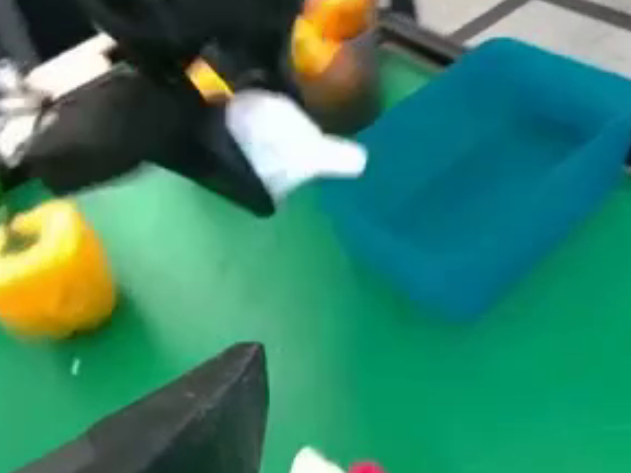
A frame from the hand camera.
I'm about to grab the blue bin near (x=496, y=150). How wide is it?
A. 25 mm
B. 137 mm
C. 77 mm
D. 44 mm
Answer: B
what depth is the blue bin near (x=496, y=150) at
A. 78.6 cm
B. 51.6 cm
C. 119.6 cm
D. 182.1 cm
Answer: B
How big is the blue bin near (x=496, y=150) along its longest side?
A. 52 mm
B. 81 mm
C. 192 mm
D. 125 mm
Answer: C
